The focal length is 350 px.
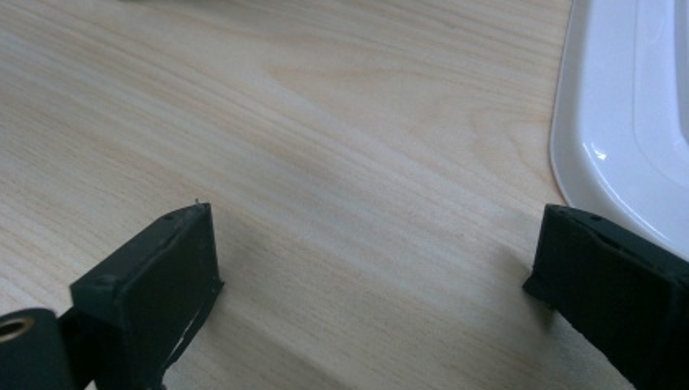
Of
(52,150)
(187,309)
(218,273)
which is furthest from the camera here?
(52,150)

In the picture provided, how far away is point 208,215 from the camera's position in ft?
0.25

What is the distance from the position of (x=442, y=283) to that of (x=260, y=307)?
50mm

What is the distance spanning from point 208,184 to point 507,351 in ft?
0.32

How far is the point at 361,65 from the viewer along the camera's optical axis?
13.7cm

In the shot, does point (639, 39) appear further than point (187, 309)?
Yes

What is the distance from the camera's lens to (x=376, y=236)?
0.10 meters

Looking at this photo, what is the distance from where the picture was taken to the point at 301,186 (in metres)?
0.11

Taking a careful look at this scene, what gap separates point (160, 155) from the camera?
0.385 feet

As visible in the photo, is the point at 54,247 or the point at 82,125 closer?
the point at 54,247

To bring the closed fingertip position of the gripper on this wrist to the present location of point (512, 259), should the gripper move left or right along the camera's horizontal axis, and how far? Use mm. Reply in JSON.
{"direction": "right", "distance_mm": 39}

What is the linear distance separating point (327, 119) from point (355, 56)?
34 millimetres

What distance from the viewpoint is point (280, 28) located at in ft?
0.48

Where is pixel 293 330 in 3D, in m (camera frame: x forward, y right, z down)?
(0.092, -0.013, 0.035)

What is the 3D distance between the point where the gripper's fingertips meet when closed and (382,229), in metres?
0.009

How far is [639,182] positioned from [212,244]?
0.374 feet

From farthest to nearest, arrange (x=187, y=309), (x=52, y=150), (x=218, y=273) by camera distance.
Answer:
(x=52, y=150), (x=218, y=273), (x=187, y=309)

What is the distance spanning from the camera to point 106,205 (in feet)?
0.36

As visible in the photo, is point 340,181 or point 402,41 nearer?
point 340,181

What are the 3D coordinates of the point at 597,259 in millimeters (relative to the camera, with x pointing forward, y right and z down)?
(70, 50, 13)

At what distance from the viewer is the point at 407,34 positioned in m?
0.14

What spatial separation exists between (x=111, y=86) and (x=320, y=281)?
109mm

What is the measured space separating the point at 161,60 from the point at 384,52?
0.288 feet

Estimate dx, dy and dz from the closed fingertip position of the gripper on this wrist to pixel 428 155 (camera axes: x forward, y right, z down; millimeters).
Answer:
(5, 19, -20)

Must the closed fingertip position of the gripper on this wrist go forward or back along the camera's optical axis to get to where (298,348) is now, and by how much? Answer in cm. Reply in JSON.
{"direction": "back", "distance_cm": 2.3}

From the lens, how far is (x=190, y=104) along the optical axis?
0.418 feet

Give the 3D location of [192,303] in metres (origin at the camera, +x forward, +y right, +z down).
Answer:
(0.071, -0.030, 0.022)
